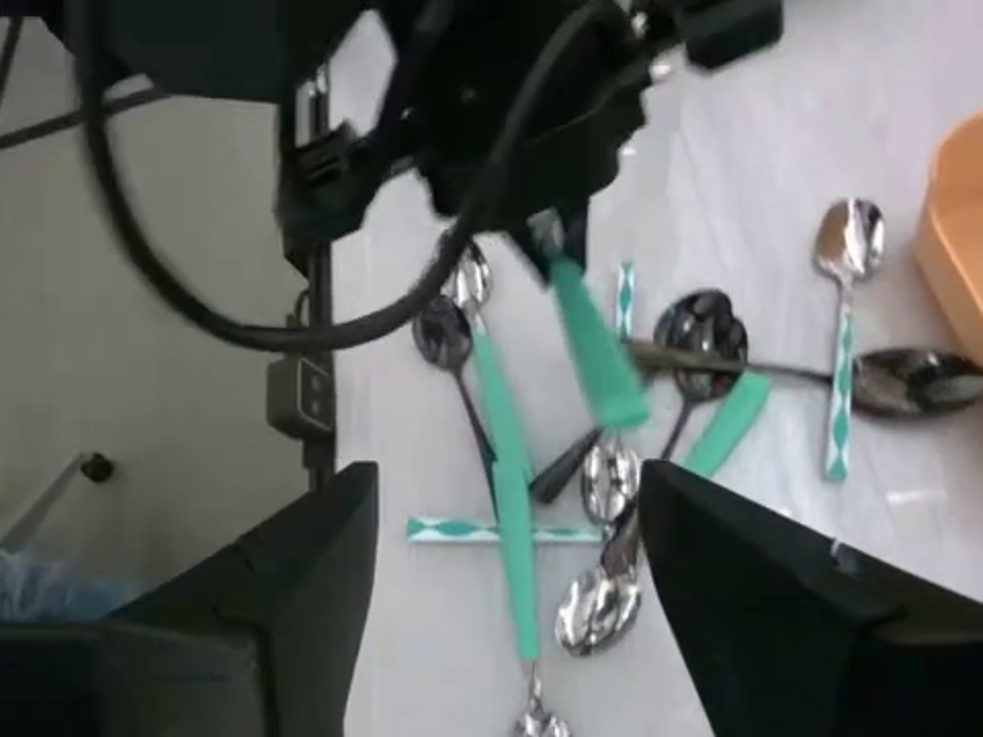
Q: Seen from the camera, to align the gripper with the silverware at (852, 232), should I move the silverware right or left?
A: Left
Q: If this photo were printed on thin paper and viewed from the printed side, on which side would the silverware be: right or left?
A: Right
